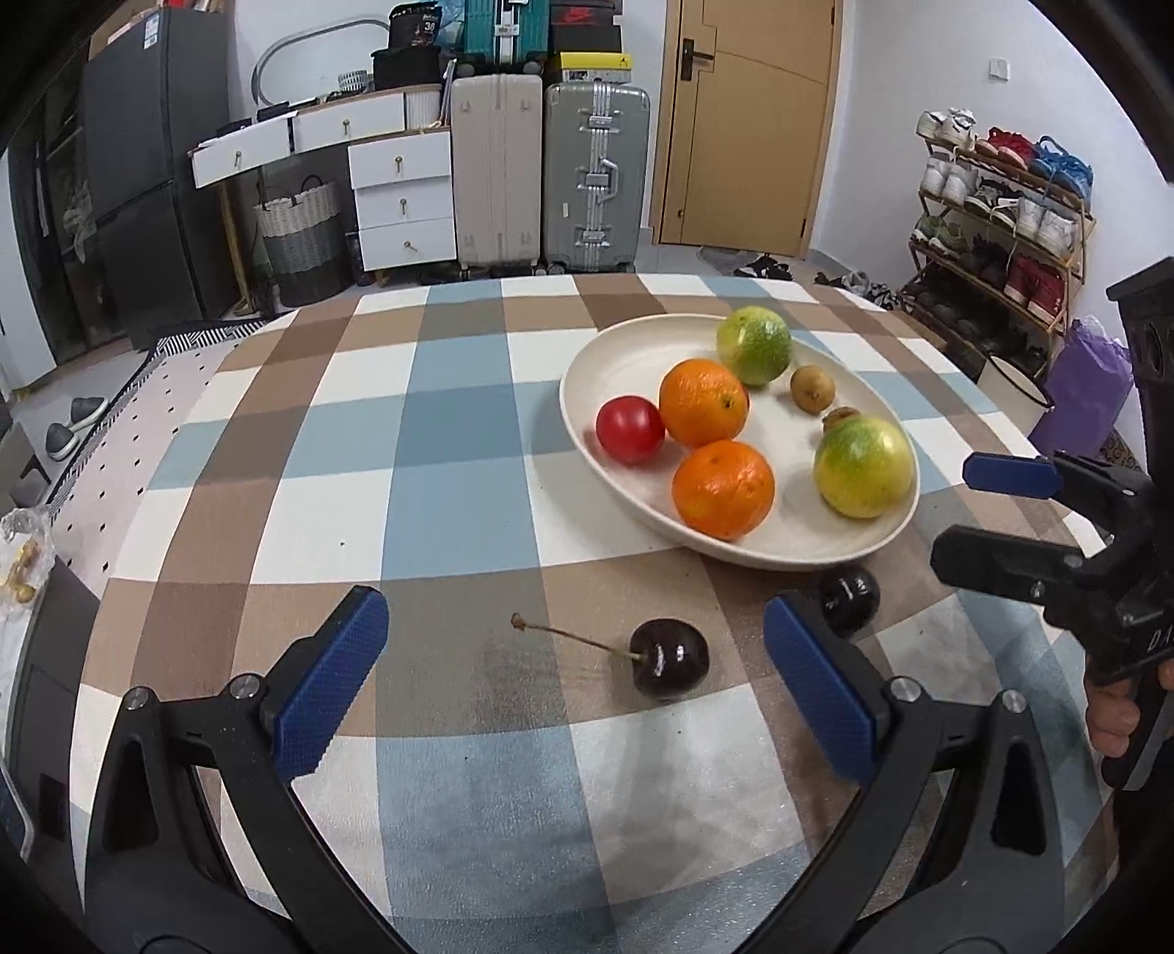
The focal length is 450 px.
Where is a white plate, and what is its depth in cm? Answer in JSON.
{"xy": [800, 534], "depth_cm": 25.3}
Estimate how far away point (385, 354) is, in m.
0.40
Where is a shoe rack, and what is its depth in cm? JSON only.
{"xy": [927, 253], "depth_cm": 147.4}
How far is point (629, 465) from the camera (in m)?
0.29
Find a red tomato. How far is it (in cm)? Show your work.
Position in the image: (629, 428)
Opposite edges: (618, 398), (642, 462)
Size in the image = sqrt((642 - 618)**2 + (462 - 398)**2) = 68 px
Real size ~ 4.3 cm
Distance = focal length * real size / size in the image = 450 * 4.3 / 68 = 28.5 cm
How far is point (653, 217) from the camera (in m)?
2.46
